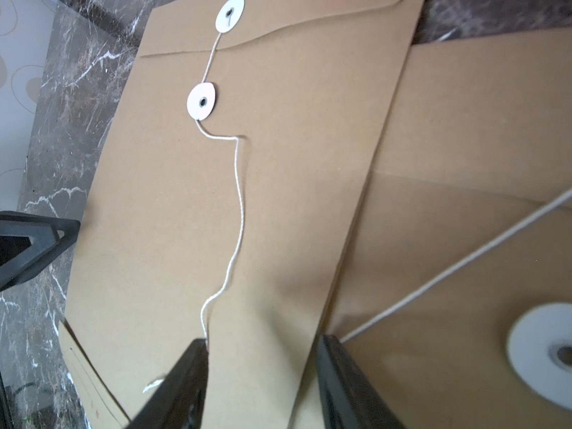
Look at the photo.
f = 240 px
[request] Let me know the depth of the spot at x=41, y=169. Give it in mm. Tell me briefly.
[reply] The spot at x=41, y=169 sits about 383 mm away.
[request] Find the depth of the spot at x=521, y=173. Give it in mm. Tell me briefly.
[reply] About 80 mm.
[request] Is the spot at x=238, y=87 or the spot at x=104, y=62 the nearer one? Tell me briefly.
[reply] The spot at x=238, y=87, by the look of it.
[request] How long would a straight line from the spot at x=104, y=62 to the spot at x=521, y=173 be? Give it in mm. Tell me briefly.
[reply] Best guess: 394 mm.
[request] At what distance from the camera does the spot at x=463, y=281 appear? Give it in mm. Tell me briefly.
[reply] It's roughly 83 mm from the lens.
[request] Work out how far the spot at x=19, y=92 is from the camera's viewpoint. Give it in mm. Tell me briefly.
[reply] 472 mm, roughly.
